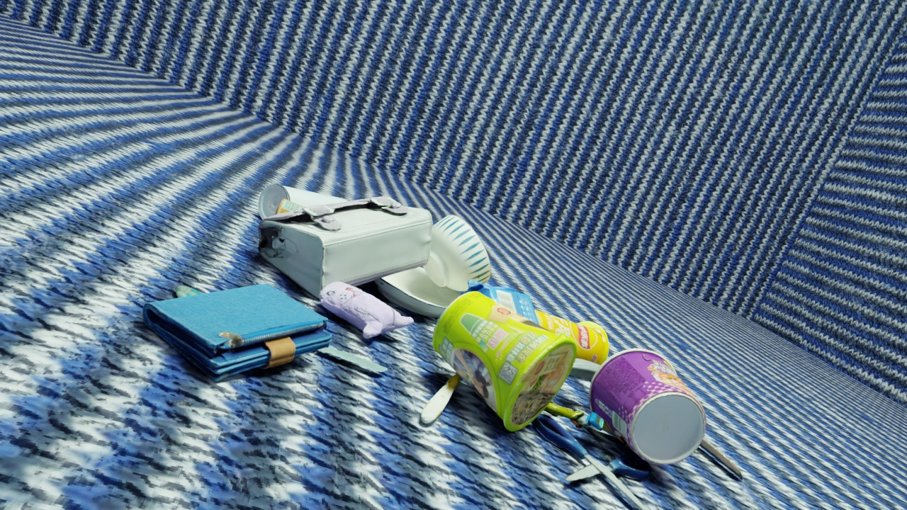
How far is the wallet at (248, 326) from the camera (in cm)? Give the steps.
Opposite edges: (168, 342), (323, 316)
Real size ≈ 13.9 cm
Size in the image = √((323 − 168)² + (342 − 316)²) = 157 px
Focal length ≈ 650 px
Distance = focal length × real size / size in the image = 650 × 13.9 / 157 = 57.5 cm
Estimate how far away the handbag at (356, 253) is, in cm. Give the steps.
Opposite edges: (263, 258), (433, 220)
Real size ≈ 23.7 cm
Size in the image = √((433 − 263)² + (258 − 220)²) = 174 px
Distance = focal length × real size / size in the image = 650 × 23.7 / 174 = 88.5 cm
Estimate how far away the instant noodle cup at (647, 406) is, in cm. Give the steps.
Opposite edges: (603, 362), (693, 451)
Real size ≈ 13.9 cm
Size in the image = √((693 − 603)² + (451 − 362)²) = 127 px
Distance = focal length × real size / size in the image = 650 × 13.9 / 127 = 71.1 cm
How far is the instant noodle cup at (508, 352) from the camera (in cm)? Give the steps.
Opposite edges: (433, 348), (576, 349)
Real size ≈ 14.9 cm
Size in the image = √((576 − 433)² + (349 − 348)²) = 143 px
Distance = focal length × real size / size in the image = 650 × 14.9 / 143 = 67.7 cm
